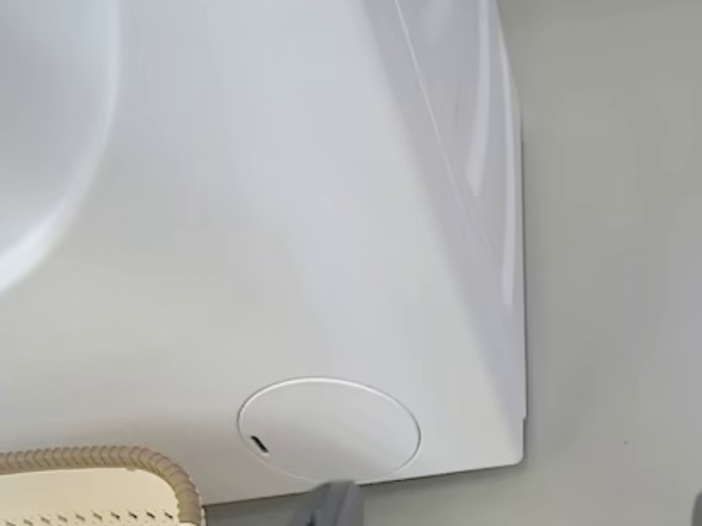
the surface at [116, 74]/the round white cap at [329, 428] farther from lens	The round white cap at [329, 428].
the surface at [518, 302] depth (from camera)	55.6 centimeters.
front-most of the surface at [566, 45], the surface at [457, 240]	The surface at [457, 240].
